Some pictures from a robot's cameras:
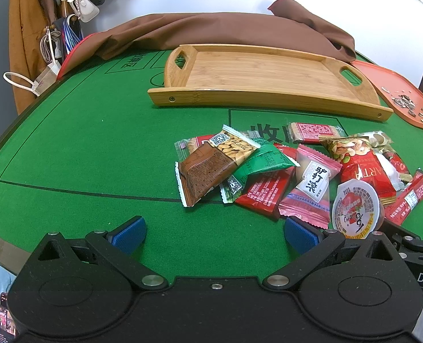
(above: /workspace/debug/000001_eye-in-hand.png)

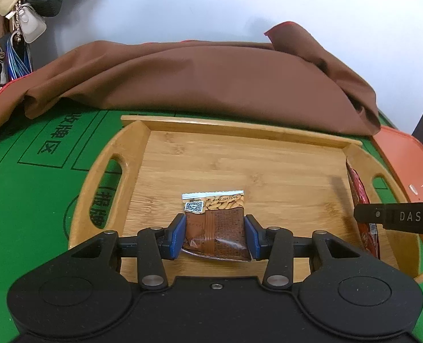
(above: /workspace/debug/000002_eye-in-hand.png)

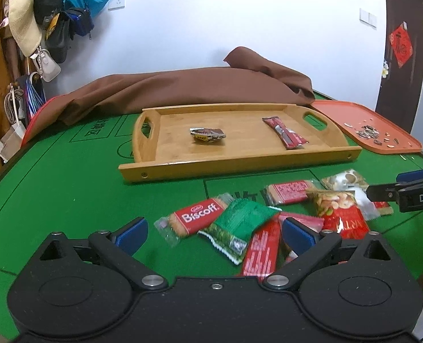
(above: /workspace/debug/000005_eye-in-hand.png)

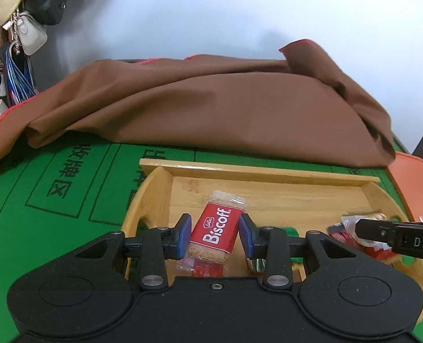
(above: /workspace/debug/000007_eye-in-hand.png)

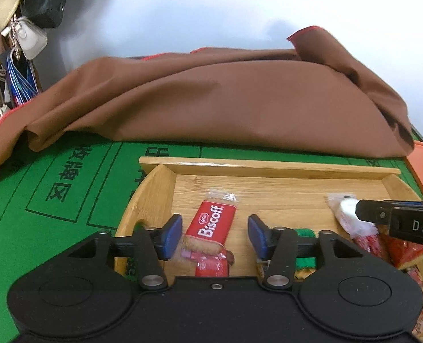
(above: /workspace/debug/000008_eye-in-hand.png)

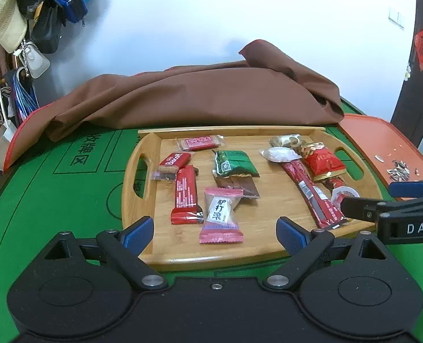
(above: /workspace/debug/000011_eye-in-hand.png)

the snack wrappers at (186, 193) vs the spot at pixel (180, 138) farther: the spot at pixel (180, 138)
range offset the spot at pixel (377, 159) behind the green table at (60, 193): 0.093 meters
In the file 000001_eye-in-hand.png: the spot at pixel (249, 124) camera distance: 0.249 meters
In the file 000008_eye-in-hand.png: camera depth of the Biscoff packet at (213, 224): 0.183 meters
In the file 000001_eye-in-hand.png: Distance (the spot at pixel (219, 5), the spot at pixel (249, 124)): 0.912 meters
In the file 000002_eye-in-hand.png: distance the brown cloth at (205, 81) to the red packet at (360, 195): 0.265 meters
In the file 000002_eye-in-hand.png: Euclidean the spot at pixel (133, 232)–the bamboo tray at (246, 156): 0.158 meters
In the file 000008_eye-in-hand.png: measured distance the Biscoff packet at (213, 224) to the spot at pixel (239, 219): 0.034 meters
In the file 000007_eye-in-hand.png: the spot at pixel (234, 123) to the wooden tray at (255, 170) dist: 0.077 meters
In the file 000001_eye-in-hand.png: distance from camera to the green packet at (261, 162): 0.161 meters
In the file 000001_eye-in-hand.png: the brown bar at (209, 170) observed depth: 0.166 meters
